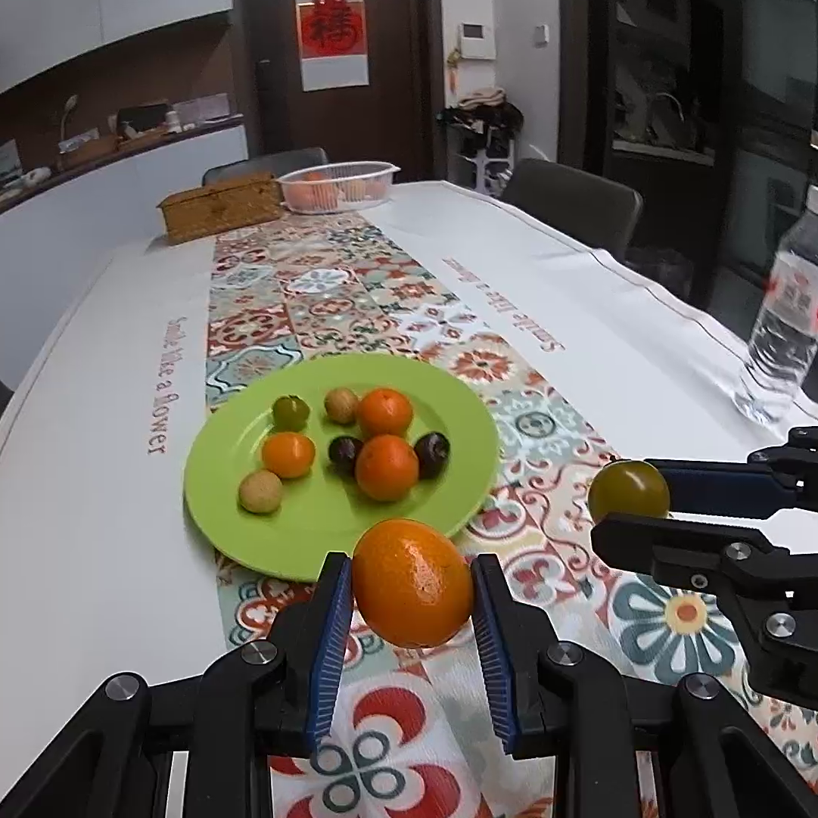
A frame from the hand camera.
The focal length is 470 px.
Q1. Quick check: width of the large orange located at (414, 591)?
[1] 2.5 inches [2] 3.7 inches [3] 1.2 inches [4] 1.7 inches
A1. 3

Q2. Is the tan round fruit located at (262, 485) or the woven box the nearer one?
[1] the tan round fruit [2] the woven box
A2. 1

